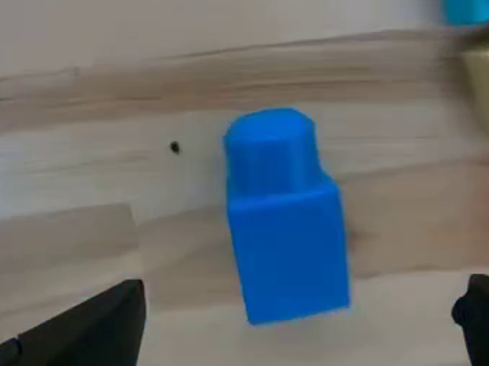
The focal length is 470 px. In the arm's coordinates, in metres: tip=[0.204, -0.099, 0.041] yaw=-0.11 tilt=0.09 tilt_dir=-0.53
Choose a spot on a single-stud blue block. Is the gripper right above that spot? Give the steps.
Single-stud blue block: at (284, 195)
Spot straight below the gripper: (289, 257)
Offset right in the image ~ -0.002 m
Offset up in the image ~ 0.018 m
Image right, in the arm's axes = (cos(yaw), sin(yaw)) = (cos(-0.11), sin(-0.11)) = (0.994, -0.110)
Image up, in the arm's axes = (-sin(yaw), cos(yaw)) = (0.110, 0.994)
Move = offset right * image right + offset up * image up = -0.002 * (0.994, -0.110) + 0.018 * (0.110, 0.994) = (0.000, 0.018) m
Target = tip + move = (0.204, -0.099) + (0.000, 0.018) = (0.204, -0.081) m
Length of the move = sqrt(0.000**2 + 0.018**2) = 0.018 m
Lined up (within 0.02 m)? 0.018 < 0.02, so yes
